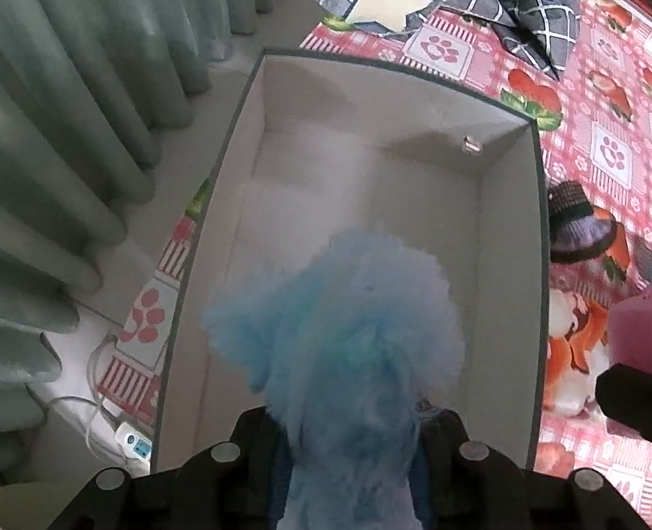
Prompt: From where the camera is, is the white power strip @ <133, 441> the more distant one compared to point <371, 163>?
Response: Yes.

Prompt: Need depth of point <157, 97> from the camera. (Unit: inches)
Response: Approximately 30.8 in.

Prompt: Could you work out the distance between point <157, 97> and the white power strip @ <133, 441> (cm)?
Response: Straight line: 75.9 cm.

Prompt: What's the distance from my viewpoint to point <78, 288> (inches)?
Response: Close to 31.5 in.

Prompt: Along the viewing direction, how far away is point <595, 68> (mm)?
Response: About 412 mm.

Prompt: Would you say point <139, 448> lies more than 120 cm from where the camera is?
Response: No.

